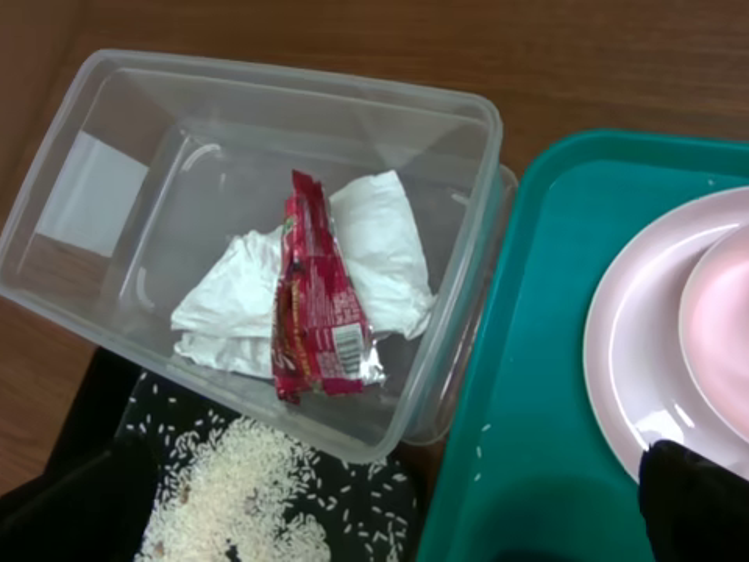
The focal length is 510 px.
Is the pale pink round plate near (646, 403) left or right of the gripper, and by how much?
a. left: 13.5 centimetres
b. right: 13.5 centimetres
b
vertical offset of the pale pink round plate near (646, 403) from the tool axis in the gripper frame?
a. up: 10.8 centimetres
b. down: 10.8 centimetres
b
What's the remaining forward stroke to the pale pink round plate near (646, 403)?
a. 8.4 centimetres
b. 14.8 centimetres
b
